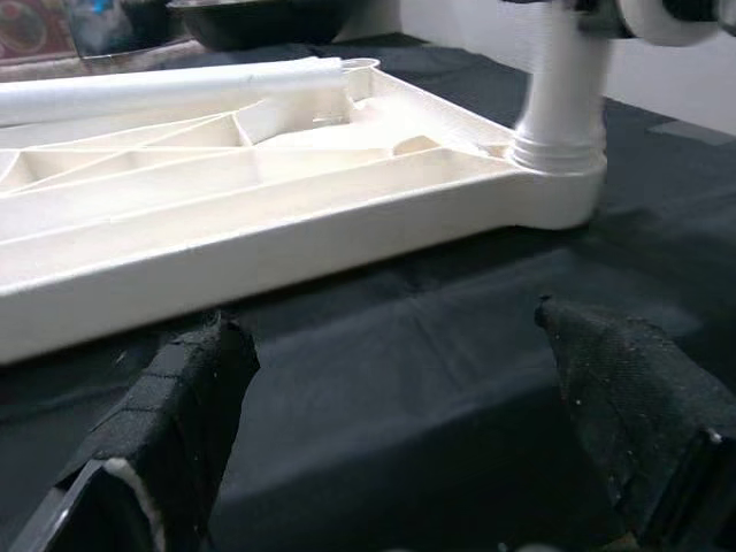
In the comparison between pixel x=672, y=469 and pixel x=421, y=513, the closer to the camera is pixel x=672, y=469.
Depth comparison of pixel x=100, y=67 and pixel x=684, y=216: the farther is pixel x=100, y=67.
Pixel x=346, y=293 and pixel x=674, y=201 differ in depth, and the closer of them is pixel x=346, y=293.
Pixel x=572, y=375 appears at a camera distance of 0.092 metres.
Straight-line distance, pixel x=100, y=67 to pixel x=421, y=513: 0.893 metres.
